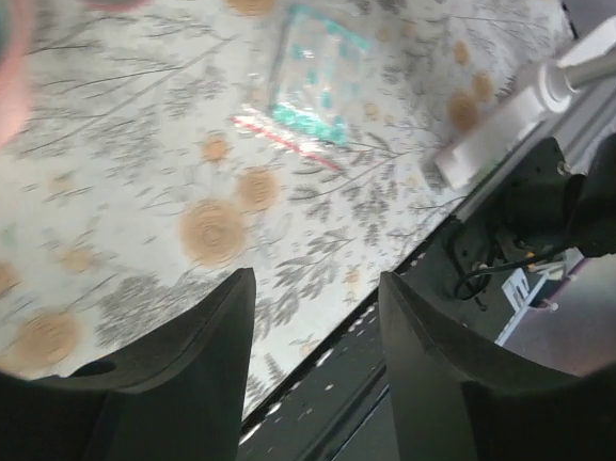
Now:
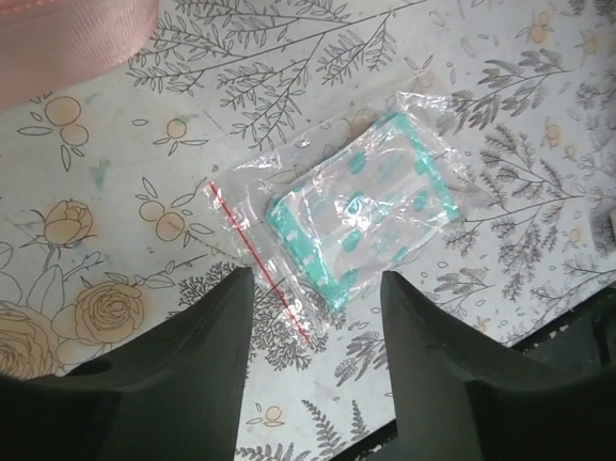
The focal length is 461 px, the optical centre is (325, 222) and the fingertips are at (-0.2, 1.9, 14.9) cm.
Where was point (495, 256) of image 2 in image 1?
[350, 215]
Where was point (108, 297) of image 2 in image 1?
[41, 329]
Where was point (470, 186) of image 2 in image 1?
[314, 167]
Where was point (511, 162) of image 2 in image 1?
[343, 141]
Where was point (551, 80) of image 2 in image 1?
[358, 70]
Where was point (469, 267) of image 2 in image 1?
[331, 229]
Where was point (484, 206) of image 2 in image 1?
[330, 180]
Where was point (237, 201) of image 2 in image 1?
[128, 226]
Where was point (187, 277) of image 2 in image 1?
[103, 296]
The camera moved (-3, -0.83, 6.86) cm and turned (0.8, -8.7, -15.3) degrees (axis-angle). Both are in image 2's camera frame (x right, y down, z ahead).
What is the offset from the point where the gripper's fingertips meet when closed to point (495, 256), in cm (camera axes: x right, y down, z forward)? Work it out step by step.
Same point in image 1: (350, 215)
Lens distortion: small
Corrected for the turn = (350, 215) rotated by (-0.8, 8.7, 15.3) degrees = (421, 238)
Disparity in x = 421 - 495 = -74 px
Pixels from centre = 421 - 325 = 96 px
Depth = (focal length × move right - pixels from centre × move ahead) / disparity = (461 × (-3) - 96 × 6.86) / (-74) = (-1383 - 658.56) / (-74) = -2041.56 / (-74) = 27.6 cm
Right of the camera = (x - centre x) × depth / focal length = (495 - 325) × 27.6 / 461 = 10.2 cm
Down from the camera = (y - centre y) × depth / focal length = (256 - 222) × 27.6 / 461 = 2.0 cm
Offset = (right, down, depth) - fingertips = (10.2, 2.0, 27.6) - (-0.2, 1.9, 14.9) = (10.4, 0.1, 12.7) cm
Between the fingers? no
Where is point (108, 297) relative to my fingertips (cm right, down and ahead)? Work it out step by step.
Same point in image 1: (41, 329)
Lens distortion: small
Corrected for the turn = (41, 329) rotated by (-0.8, 8.7, 15.3) degrees = (112, 263)
Disparity in y = 263 - 297 = -34 px
Pixels from centre = 263 - 222 = 41 px
Depth = (focal length × move down - pixels from centre × move ahead) / disparity = (461 × (-0.83) - 41 × 6.86) / (-34) = (-382.63 - 281.26) / (-34) = -663.89 / (-34) = 19.5 cm
Right of the camera = (x - centre x) × depth / focal length = (108 - 325) × 19.5 / 461 = -9.2 cm
Down from the camera = (y - centre y) × depth / focal length = (297 - 222) × 19.5 / 461 = 3.2 cm
Offset = (right, down, depth) - fingertips = (-9.2, 3.2, 19.5) - (-0.2, 1.9, 14.9) = (-9.0, 1.3, 4.6) cm
Between the fingers? no
